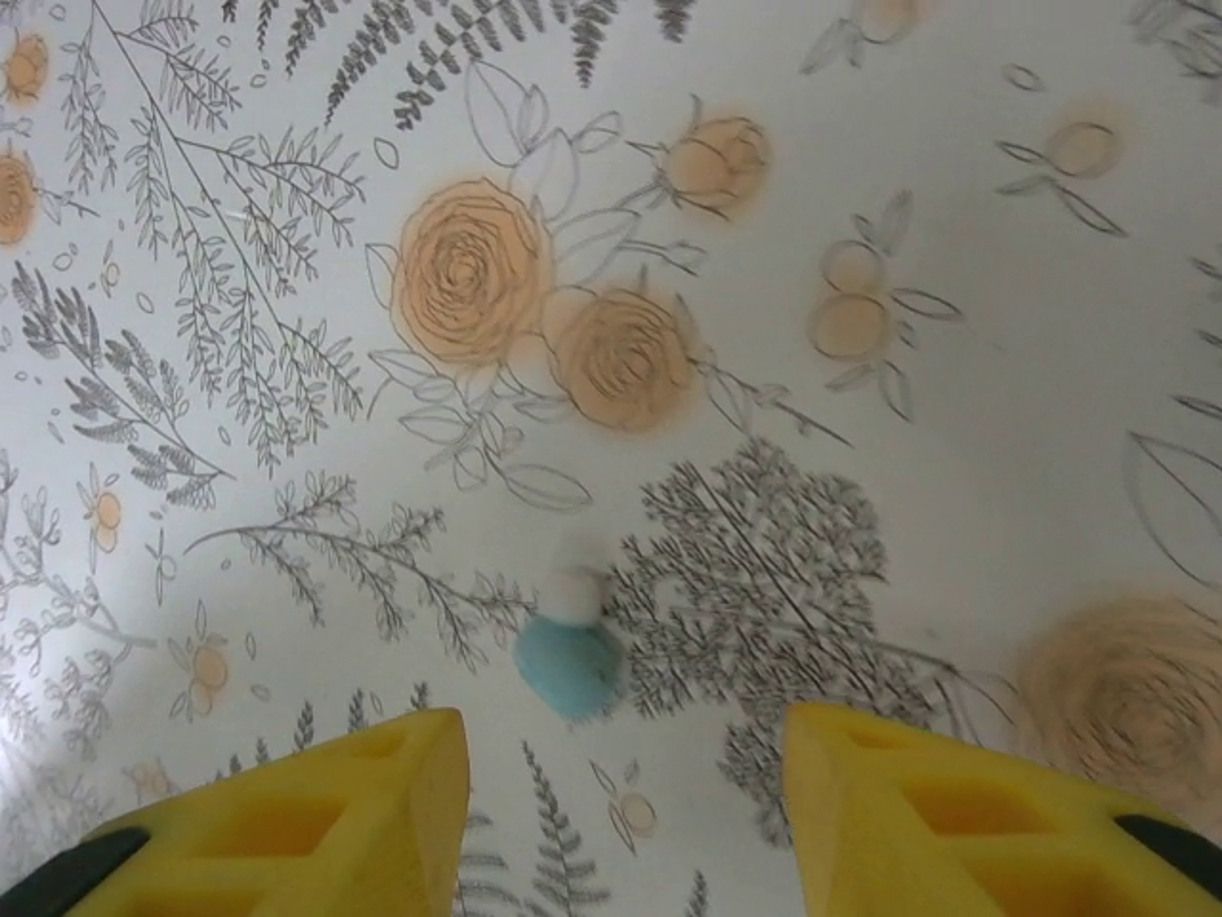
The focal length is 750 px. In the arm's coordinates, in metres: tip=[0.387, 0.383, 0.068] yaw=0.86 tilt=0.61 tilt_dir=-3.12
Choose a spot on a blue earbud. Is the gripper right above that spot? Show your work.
Blue earbud: at (569, 665)
Where the gripper would land: (736, 648)
Error right in the picture ≈ -0.029 m
Error up in the picture ≈ -0.003 m
Picture right, in the arm's axes = (cos(yaw), sin(yaw)) = (cos(0.86), sin(0.86)) = (0.652, 0.758)
Picture up, in the arm's axes = (-sin(yaw), cos(yaw)) = (-0.758, 0.652)
Move = error right * picture right + error up * picture up = -0.029 * (0.652, 0.758) + (-0.003) * (-0.758, 0.652) = (-0.017, -0.024) m
Goal = tip + move = (0.387, 0.383) + (-0.017, -0.024) = (0.370, 0.359) m
Distance to move = sqrt((-0.017)^2 + (-0.024)^2) = 0.029 m
Lined up (within 0.02 m)? 0.029 >= 0.02, so no
